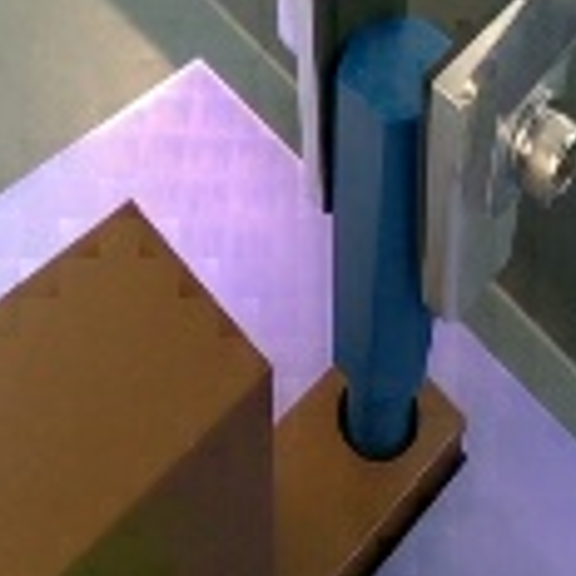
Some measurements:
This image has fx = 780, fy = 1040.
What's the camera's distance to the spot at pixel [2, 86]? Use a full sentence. From the viewpoint of this photo, the spot at pixel [2, 86] is 12.9in away.
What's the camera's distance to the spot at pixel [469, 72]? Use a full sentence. From the viewpoint of this photo, the spot at pixel [469, 72] is 4.4in away.
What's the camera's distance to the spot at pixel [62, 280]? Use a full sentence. From the viewpoint of this photo, the spot at pixel [62, 280] is 4.2in away.
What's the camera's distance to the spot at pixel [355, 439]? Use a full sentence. From the viewpoint of this photo, the spot at pixel [355, 439] is 6.8in away.
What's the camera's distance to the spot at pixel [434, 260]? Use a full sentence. From the viewpoint of this photo, the spot at pixel [434, 260] is 5.2in away.
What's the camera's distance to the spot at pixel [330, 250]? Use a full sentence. From the viewpoint of this photo, the spot at pixel [330, 250] is 8.5in away.
